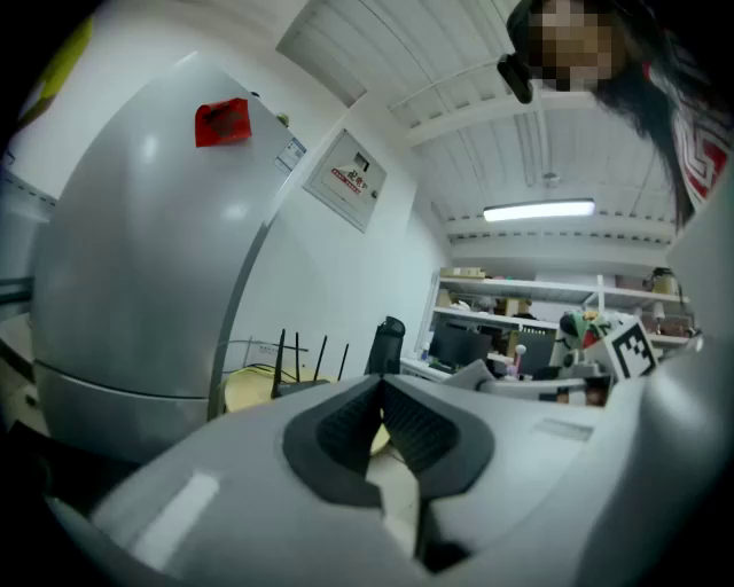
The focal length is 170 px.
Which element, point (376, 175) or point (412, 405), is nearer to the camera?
point (412, 405)

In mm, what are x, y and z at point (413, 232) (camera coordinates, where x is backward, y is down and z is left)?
(-1708, -607, -451)

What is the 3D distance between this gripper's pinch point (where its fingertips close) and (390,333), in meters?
1.306

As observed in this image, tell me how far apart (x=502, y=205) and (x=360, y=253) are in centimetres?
141.1

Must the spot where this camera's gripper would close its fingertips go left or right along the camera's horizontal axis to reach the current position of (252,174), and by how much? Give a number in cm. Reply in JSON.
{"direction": "left", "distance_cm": 30.6}

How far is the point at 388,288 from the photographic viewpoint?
1.207 m

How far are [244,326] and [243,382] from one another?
0.871 feet

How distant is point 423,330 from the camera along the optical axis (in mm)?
1908

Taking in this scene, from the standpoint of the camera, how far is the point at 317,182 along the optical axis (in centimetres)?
77.6

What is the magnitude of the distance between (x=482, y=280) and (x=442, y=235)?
0.867m

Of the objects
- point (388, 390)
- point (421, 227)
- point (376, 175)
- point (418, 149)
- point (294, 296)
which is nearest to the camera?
point (388, 390)

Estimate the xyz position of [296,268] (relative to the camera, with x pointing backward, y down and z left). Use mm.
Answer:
(-771, -103, 343)

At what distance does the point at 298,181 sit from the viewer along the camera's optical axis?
720 millimetres

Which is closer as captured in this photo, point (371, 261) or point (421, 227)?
point (371, 261)

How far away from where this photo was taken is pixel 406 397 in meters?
0.078

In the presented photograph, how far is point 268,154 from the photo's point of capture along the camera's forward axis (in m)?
0.356

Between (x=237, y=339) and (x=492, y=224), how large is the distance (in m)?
2.734

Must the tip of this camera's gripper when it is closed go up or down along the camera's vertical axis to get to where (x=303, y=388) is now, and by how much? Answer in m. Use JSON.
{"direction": "down", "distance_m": 0.265}

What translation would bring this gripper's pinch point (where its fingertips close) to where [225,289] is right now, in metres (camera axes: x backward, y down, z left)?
(-0.243, -0.056, 0.363)

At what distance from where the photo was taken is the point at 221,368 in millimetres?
568

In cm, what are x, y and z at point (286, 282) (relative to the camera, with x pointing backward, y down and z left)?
(-74.3, -3.7, 38.2)

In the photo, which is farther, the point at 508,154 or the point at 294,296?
the point at 508,154

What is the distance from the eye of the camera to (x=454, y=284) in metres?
1.926

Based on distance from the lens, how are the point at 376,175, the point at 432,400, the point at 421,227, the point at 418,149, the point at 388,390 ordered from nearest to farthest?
the point at 432,400 → the point at 388,390 → the point at 376,175 → the point at 418,149 → the point at 421,227

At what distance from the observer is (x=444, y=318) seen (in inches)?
81.82

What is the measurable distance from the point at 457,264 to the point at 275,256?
8.352 ft

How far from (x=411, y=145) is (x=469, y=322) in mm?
2023
